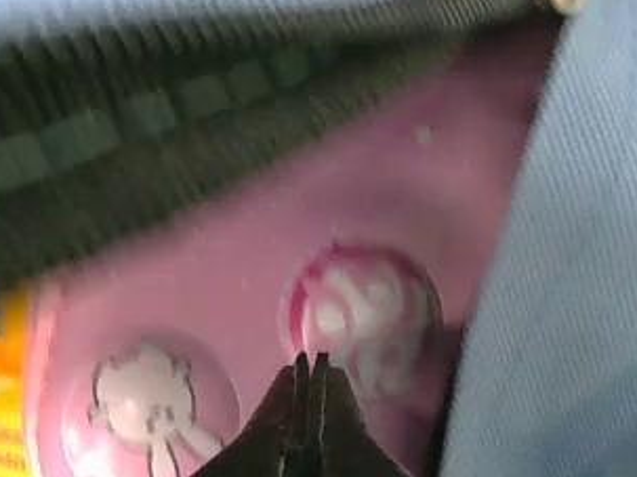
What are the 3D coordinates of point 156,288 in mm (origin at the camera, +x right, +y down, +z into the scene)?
(-32, 10, 162)

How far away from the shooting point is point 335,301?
0.159 m

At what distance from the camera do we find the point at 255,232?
0.162m

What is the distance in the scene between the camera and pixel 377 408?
160 mm

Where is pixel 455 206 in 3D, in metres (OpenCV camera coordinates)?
(0.026, -0.006, 0.157)

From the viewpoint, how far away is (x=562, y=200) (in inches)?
5.18

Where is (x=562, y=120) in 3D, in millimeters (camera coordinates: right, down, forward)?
(38, -18, 128)

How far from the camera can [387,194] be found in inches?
6.28

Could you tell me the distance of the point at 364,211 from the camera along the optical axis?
0.160m

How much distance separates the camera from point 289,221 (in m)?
0.161

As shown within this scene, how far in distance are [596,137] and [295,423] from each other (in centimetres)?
6.5

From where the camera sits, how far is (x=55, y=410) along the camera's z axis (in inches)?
6.42

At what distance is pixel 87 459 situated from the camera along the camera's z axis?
16.2 centimetres
